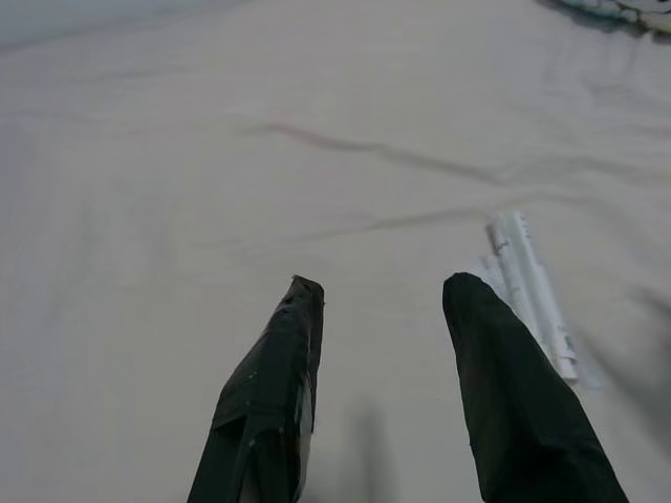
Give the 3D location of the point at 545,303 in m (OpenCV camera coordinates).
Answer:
(0.131, 0.034, 0.274)

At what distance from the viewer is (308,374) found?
75 mm

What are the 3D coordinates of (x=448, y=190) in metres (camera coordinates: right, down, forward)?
(0.091, -0.051, 0.364)

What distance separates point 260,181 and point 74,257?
173 mm

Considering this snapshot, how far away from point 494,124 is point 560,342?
0.778 feet

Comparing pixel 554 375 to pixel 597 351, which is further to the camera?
pixel 597 351

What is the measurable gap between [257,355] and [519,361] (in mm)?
44

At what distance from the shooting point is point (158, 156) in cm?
45.0

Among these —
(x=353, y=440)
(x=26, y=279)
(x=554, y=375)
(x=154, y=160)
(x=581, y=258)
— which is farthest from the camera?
(x=154, y=160)

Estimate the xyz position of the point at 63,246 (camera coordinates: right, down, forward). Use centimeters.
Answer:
(-24.7, -0.3, 37.8)

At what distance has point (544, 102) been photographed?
42.5 centimetres

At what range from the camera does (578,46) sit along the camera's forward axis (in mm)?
482

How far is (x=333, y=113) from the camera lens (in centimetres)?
46.1

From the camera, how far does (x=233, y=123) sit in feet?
1.561

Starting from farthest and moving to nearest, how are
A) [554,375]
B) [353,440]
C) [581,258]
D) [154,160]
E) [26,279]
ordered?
[154,160], [26,279], [581,258], [353,440], [554,375]

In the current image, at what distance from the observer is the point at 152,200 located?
40.4cm

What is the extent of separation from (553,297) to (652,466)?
0.334 feet

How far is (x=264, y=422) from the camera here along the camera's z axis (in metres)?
0.062

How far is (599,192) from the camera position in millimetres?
339

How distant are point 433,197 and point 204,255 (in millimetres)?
196

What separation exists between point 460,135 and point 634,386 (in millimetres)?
255

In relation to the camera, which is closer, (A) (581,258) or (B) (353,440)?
(B) (353,440)

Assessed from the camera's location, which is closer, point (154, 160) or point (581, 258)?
point (581, 258)
